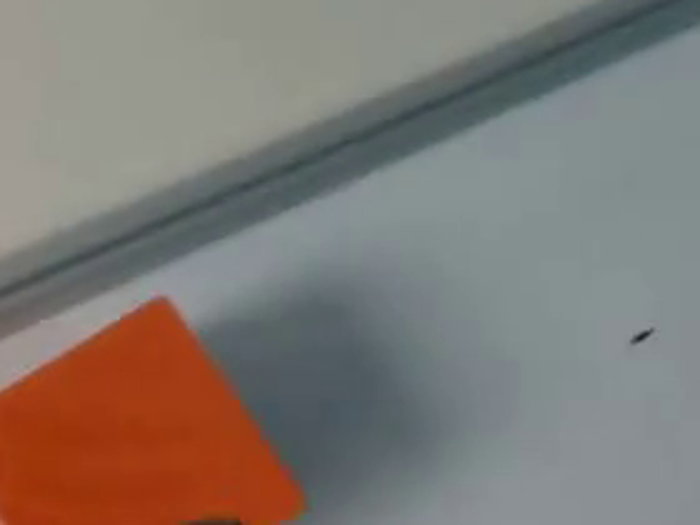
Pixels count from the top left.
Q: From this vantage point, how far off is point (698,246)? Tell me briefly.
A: 37.0 cm or so.
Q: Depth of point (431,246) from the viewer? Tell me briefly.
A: Estimated at 35.2 cm.
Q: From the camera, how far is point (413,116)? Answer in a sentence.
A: Point (413,116) sits about 36.1 cm away.
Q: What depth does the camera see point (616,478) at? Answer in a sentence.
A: It's roughly 34.6 cm from the lens.
